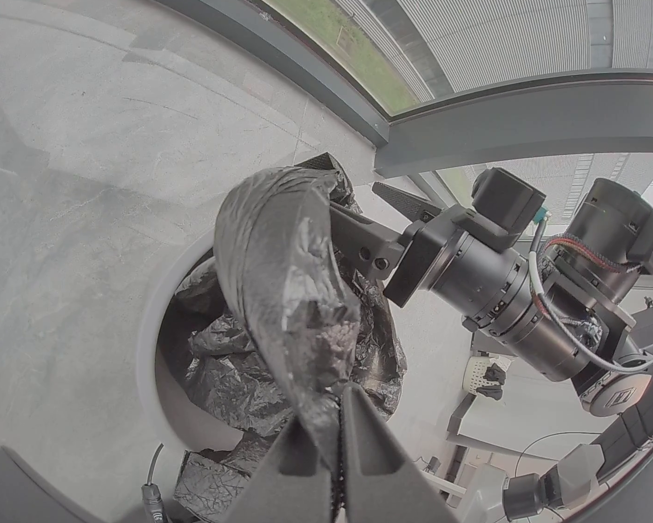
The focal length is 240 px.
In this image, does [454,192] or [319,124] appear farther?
[454,192]

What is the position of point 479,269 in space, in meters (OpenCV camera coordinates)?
(0.083, 0.005, 0.117)

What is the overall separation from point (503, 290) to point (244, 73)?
0.493m

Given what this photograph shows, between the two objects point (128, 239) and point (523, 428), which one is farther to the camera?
point (523, 428)

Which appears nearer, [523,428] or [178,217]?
[178,217]

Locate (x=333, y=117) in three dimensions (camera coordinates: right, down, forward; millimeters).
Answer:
(15, -336, 510)

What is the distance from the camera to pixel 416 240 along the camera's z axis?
111 mm

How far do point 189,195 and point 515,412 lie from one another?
234.3 centimetres

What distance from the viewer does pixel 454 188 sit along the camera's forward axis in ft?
3.093

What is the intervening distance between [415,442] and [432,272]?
4.858 feet

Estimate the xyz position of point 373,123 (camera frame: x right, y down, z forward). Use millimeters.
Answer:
(117, -347, 548)

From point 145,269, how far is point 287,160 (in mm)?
314

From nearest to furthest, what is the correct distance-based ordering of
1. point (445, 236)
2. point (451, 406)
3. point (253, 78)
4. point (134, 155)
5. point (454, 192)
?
point (445, 236)
point (134, 155)
point (253, 78)
point (454, 192)
point (451, 406)

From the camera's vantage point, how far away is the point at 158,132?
0.277 meters

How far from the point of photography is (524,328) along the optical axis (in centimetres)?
11.3

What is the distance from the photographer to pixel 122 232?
0.260 metres

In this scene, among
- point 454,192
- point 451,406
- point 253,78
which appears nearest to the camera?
point 253,78

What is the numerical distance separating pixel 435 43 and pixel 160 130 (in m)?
0.567

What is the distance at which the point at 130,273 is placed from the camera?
0.887 ft

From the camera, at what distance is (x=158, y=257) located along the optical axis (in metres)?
0.296

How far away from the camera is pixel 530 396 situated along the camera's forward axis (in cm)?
144.0

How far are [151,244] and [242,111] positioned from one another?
0.263m

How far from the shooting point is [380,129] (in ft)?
1.864
